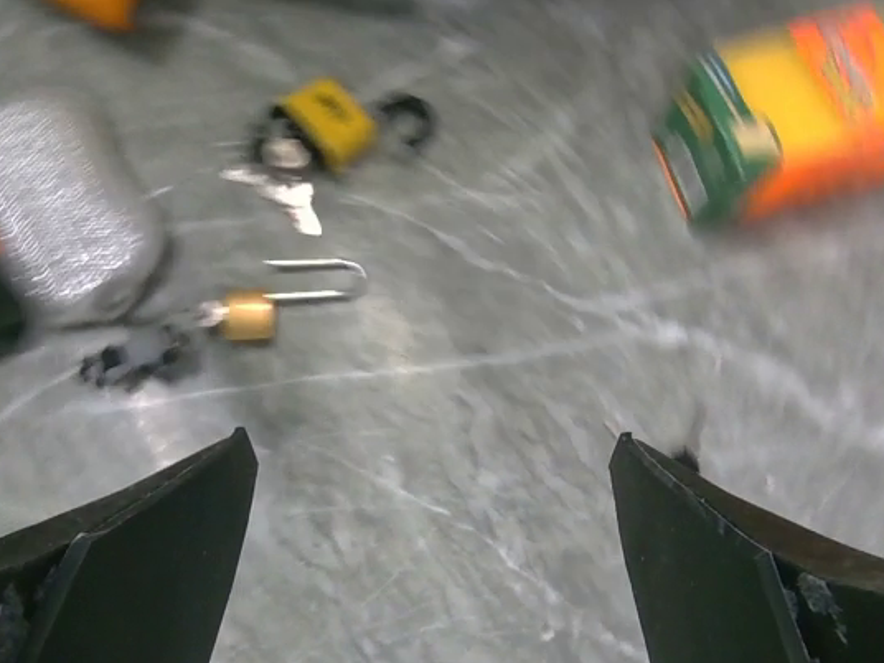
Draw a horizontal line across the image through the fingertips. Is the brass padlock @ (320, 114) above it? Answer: yes
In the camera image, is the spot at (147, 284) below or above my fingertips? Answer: above
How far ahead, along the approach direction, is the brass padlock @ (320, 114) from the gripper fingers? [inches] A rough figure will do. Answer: 11 in
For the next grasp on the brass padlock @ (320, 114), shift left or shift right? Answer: left
